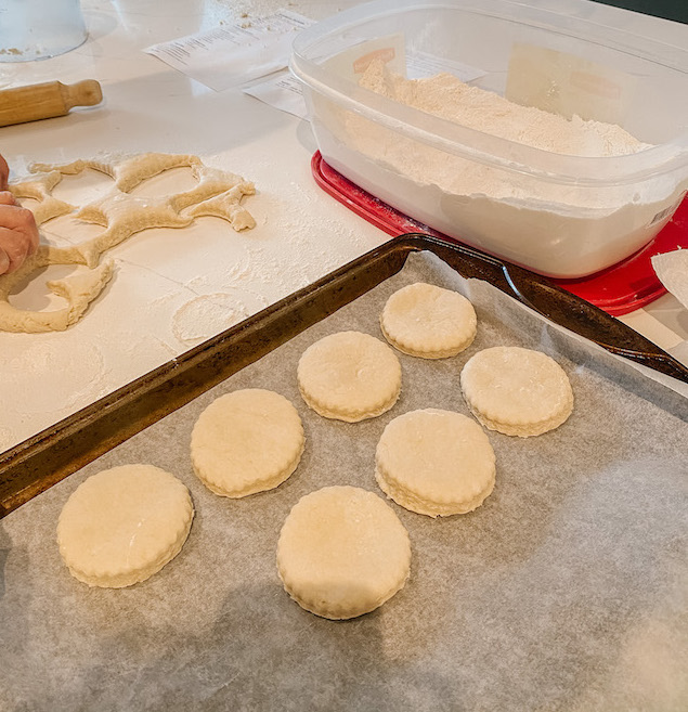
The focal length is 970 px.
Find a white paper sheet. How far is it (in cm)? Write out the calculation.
Location: (233, 51)
Endpoints: (144, 51), (311, 23)
Apparent size = sqrt((311 - 144)**2 + (51 - 23)**2) = 169 px
Physical size ~ 18.8 cm
Depth = focal length * physical size / apparent size = 970 * 18.8 / 169 = 107.9 cm
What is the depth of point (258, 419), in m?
0.635
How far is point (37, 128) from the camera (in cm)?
91.6
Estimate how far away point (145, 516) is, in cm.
58.9
